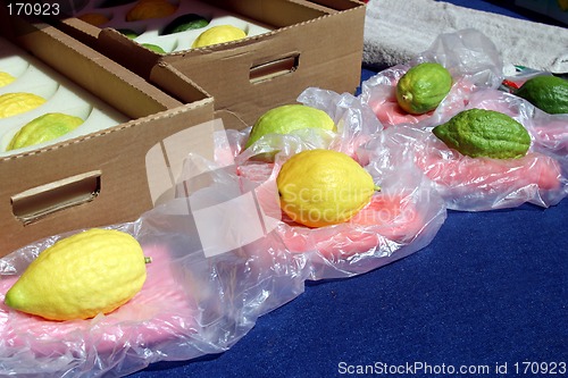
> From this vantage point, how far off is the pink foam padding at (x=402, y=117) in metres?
1.143 m
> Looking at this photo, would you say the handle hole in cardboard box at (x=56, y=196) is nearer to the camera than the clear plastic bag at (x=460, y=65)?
Yes
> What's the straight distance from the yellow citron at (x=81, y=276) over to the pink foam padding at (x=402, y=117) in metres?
0.497 m
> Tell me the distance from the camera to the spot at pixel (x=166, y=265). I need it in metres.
0.879 m
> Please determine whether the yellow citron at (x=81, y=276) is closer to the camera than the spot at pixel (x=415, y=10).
Yes
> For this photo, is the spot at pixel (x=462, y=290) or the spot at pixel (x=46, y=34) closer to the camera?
The spot at pixel (x=462, y=290)
